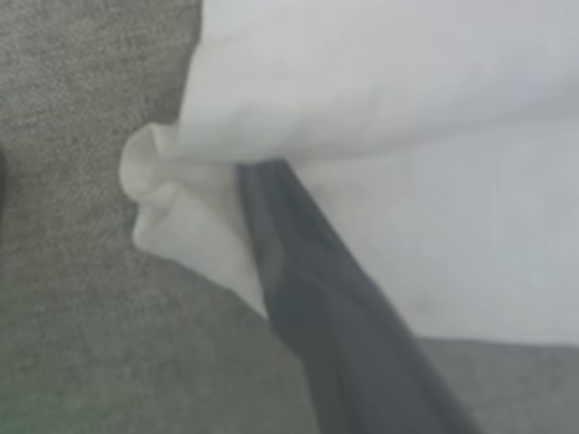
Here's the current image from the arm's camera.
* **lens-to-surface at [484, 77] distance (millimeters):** 104
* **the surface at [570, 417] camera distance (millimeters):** 127
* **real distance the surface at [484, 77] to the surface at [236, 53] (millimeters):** 40
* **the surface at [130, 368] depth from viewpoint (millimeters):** 98
